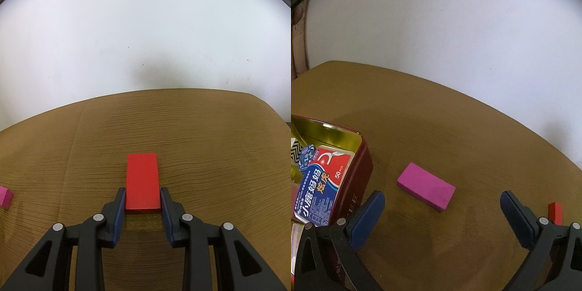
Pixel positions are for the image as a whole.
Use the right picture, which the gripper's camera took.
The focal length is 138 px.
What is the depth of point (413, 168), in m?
0.154
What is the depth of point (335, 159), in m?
0.107
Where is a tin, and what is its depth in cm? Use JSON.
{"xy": [363, 161], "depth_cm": 12.4}
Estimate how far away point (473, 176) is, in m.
0.186
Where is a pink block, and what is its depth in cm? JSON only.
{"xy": [426, 187], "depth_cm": 14.6}
